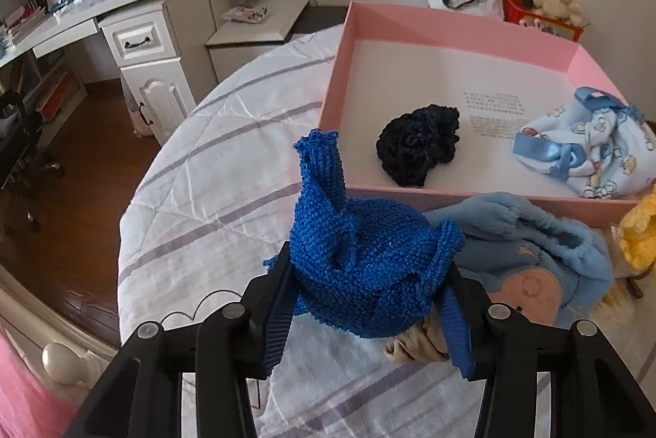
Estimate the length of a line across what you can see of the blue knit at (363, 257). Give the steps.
Physical size ≈ 5.8 cm
Edges: (295, 205), (430, 308)
Apparent size = √((430 - 295)² + (308 - 205)²) = 170 px
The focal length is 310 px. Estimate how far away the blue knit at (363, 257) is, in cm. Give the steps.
Depth = focal length · physical size / apparent size = 310 · 5.8 / 170 = 10.6 cm
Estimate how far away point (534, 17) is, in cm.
100.8
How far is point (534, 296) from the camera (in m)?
0.128
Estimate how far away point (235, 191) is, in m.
0.205
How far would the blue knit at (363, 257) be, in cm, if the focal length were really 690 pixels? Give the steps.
Depth = focal length · physical size / apparent size = 690 · 5.8 / 170 = 23.5 cm
